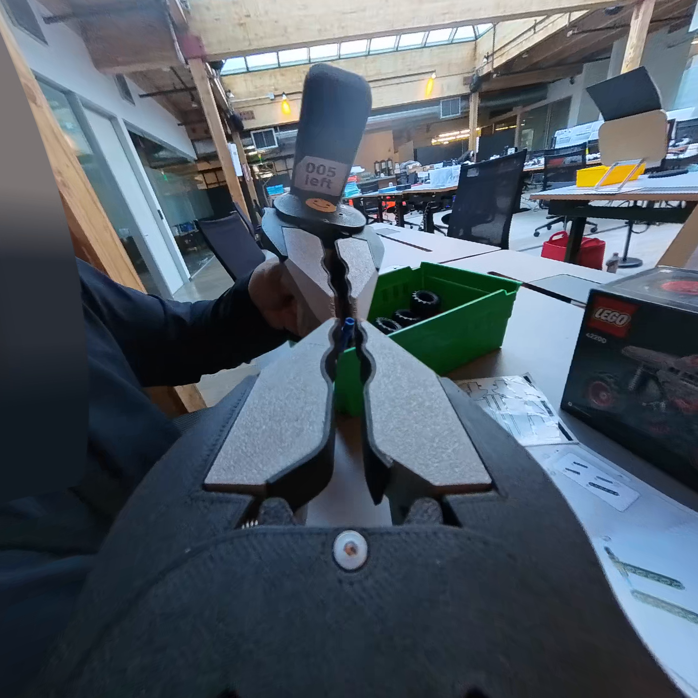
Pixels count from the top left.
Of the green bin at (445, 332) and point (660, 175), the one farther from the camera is point (660, 175).
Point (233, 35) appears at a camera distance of 393.7 centimetres.
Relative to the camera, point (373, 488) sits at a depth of 7.9 centimetres.
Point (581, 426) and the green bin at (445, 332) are 16.9 centimetres apart.
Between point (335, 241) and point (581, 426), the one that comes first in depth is point (335, 241).
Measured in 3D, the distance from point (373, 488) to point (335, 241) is 17.6 centimetres.
